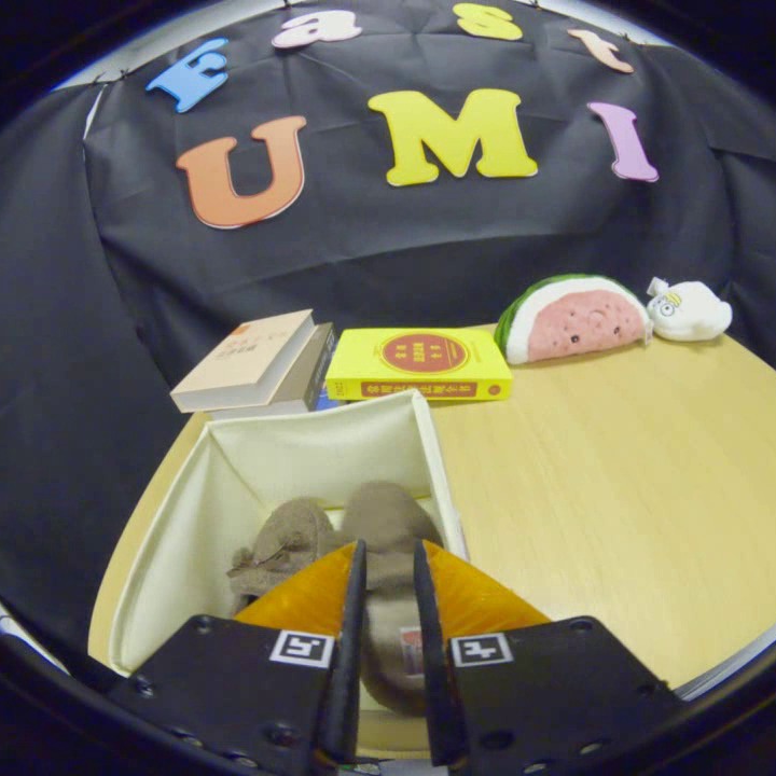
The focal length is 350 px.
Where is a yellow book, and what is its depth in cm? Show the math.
Position in the image: (419, 364)
Endpoints: (330, 364), (507, 364)
Span in pixels = 507 − 330 = 177 px
True span ≈ 26.0 cm
Distance from the camera = focal length × true span / span in pixels = 350 × 26.0 / 177 = 51.4 cm
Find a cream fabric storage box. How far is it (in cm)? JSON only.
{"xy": [191, 517], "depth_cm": 21.6}
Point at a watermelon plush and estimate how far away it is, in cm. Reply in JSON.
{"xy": [573, 318], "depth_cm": 50.2}
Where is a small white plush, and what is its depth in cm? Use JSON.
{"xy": [689, 310], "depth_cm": 47.3}
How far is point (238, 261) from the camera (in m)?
0.721
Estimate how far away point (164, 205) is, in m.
0.595
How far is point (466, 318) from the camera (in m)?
0.831
